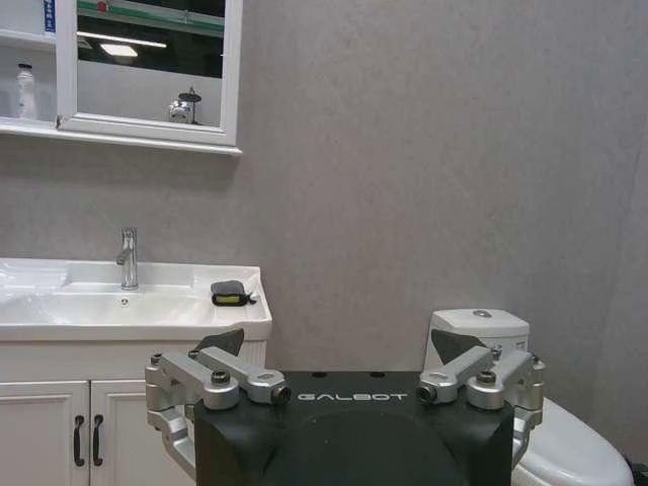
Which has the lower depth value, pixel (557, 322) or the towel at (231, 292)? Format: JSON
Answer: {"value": "towel at (231, 292)"}
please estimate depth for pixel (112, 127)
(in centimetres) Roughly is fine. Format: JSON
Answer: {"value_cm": 109}
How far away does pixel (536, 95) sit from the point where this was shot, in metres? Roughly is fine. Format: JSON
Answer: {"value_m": 1.47}
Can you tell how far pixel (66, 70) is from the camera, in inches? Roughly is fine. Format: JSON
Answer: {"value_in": 41}
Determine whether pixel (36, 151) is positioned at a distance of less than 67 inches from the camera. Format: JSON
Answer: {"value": true}
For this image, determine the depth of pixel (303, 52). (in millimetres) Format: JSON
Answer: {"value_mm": 1269}
